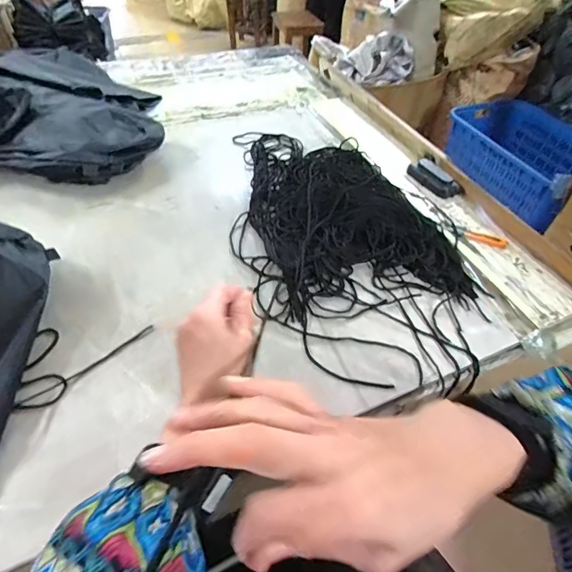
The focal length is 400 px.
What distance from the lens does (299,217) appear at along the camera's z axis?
0.655m

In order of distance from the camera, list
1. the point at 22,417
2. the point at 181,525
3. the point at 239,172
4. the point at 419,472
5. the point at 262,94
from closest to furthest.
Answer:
the point at 419,472, the point at 181,525, the point at 22,417, the point at 239,172, the point at 262,94

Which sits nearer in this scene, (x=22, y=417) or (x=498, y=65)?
(x=22, y=417)

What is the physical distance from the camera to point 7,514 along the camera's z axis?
404mm

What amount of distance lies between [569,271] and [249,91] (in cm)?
82.8

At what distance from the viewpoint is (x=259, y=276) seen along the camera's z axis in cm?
60.6

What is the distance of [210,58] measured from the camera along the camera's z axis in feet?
3.782

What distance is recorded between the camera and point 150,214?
2.271ft

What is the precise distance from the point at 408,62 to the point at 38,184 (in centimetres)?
157.9

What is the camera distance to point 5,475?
424 millimetres

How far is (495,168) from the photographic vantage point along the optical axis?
61.17 inches

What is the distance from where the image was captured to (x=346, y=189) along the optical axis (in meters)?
0.700

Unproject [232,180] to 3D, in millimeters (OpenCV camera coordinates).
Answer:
(-100, -201, 759)

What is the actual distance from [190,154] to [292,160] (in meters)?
0.214

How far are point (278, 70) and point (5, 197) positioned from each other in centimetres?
76.2

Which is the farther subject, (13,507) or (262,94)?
(262,94)

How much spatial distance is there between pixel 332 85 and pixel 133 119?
0.536 metres

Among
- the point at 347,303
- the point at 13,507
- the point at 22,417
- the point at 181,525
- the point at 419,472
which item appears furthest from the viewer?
the point at 347,303

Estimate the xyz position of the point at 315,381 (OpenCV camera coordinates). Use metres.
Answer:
(0.037, 0.116, 0.495)

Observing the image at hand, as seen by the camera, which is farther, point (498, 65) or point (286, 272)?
point (498, 65)

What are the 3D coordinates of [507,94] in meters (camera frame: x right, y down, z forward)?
(0.987, -0.854, 1.713)

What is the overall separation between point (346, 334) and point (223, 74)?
89.0 centimetres

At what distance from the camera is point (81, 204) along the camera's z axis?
2.331 feet
